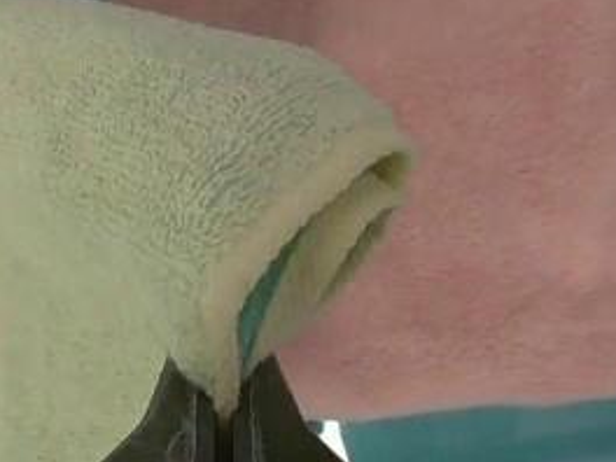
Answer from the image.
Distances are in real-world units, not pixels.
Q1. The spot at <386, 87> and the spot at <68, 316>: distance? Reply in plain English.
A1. Approximately 111 millimetres.

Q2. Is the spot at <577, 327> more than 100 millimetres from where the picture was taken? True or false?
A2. true

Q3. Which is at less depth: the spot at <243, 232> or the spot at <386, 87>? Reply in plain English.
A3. The spot at <243, 232> is closer to the camera.

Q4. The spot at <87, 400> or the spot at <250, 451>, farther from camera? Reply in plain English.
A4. The spot at <87, 400> is the more distant one.

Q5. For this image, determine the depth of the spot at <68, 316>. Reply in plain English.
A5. The depth is 175 millimetres.

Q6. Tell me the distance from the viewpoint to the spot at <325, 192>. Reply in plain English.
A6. Estimated at 129 millimetres.

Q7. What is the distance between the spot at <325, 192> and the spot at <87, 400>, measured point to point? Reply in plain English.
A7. It comes to 79 millimetres.

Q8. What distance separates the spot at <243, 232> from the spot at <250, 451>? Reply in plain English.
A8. 34 millimetres

